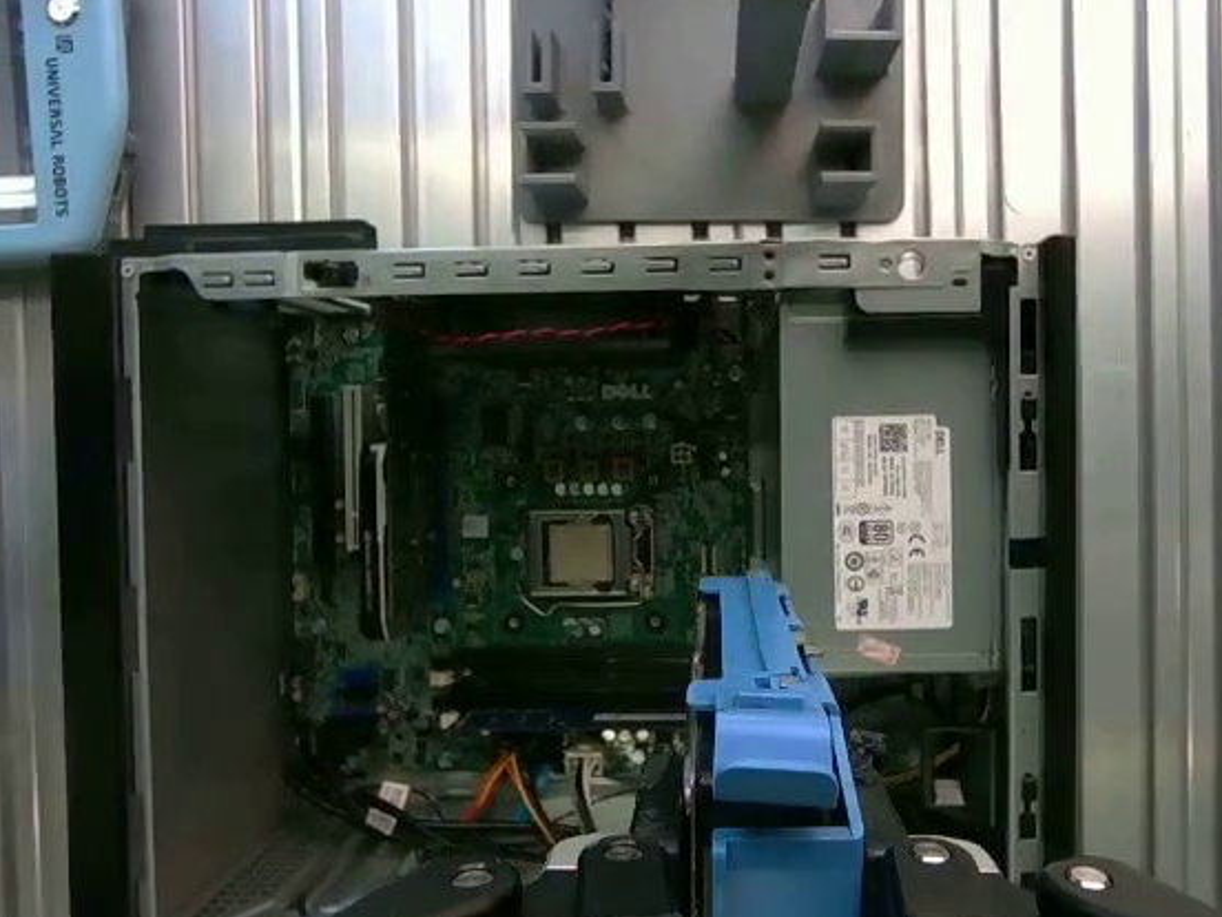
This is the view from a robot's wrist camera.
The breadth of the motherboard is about 9.6 inches.
